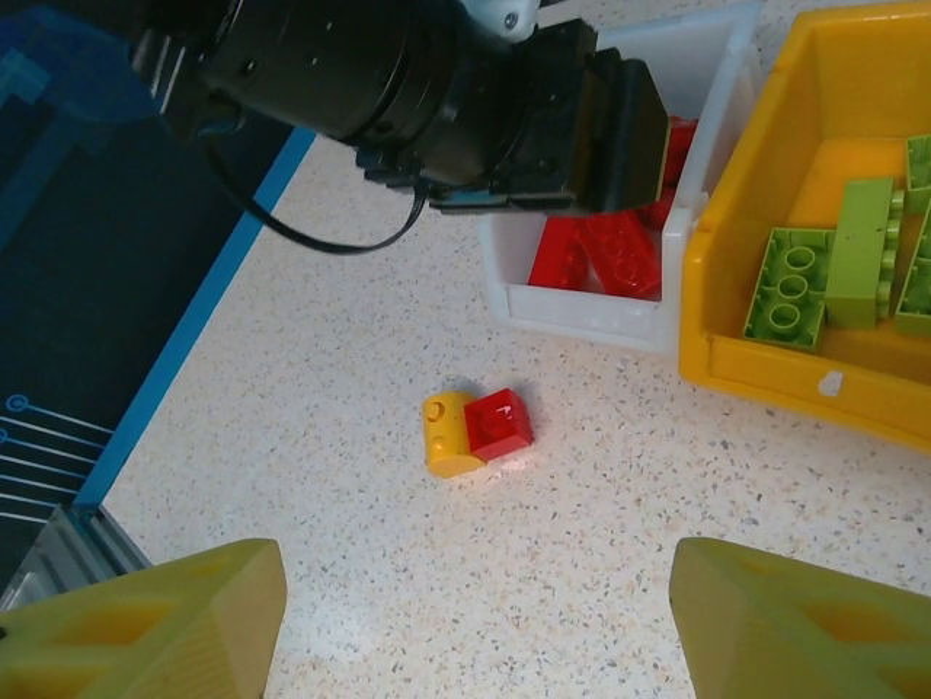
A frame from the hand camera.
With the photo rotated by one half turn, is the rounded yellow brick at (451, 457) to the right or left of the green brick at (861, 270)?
right
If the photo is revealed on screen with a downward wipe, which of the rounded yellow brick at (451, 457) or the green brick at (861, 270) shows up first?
the green brick
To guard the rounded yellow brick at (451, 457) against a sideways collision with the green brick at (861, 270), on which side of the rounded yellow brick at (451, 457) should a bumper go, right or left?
right
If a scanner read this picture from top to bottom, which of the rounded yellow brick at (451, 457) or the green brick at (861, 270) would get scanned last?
the rounded yellow brick
